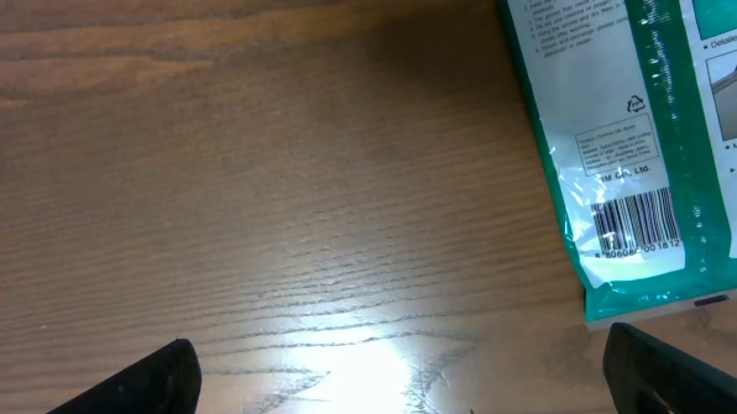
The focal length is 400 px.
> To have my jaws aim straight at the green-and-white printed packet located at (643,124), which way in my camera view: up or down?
up
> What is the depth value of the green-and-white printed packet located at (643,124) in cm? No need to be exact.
about 19 cm
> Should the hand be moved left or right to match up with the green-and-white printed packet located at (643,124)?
right
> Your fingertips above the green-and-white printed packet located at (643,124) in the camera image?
no
